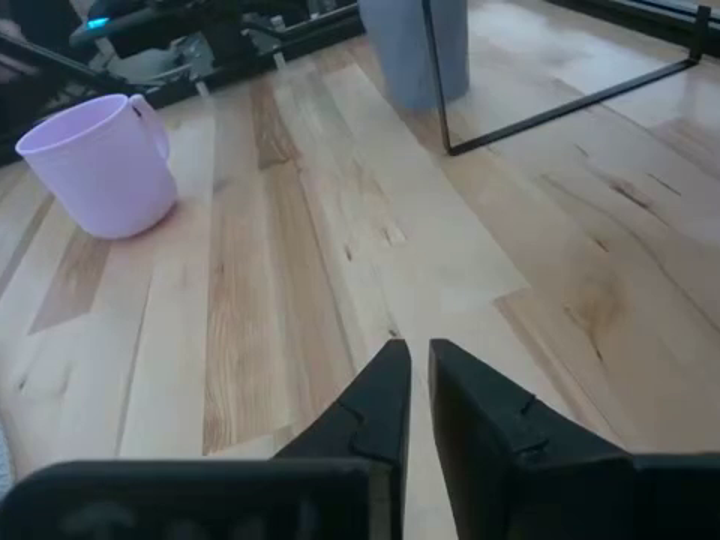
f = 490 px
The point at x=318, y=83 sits 55.4cm from the camera.
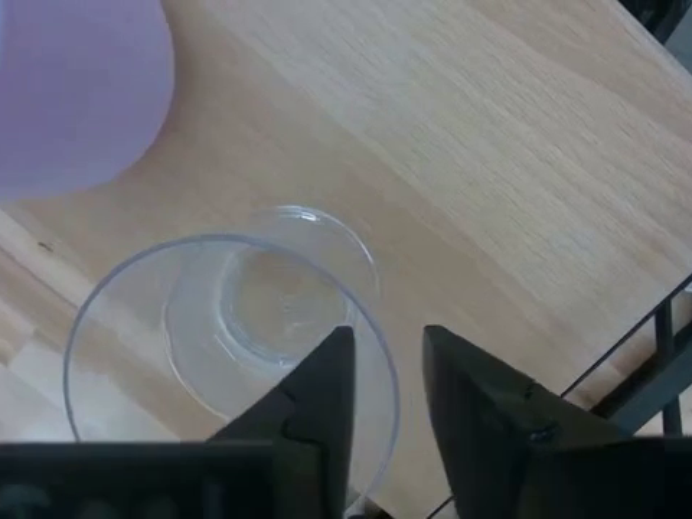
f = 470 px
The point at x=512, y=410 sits 6.6cm from the camera.
